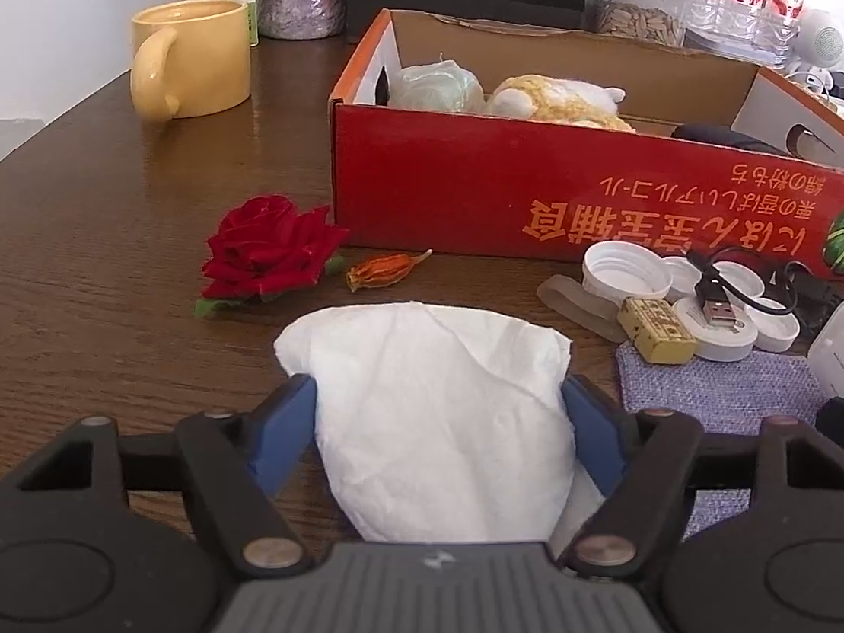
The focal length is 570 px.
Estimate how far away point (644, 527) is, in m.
0.064
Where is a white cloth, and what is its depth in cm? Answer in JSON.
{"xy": [442, 420], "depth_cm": 13.9}
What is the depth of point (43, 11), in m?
0.664
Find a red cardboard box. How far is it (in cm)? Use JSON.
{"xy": [446, 183], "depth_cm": 24.2}
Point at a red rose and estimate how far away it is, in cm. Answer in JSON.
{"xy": [269, 248], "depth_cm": 21.0}
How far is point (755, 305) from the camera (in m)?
0.218
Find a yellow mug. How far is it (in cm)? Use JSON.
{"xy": [192, 45], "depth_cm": 35.8}
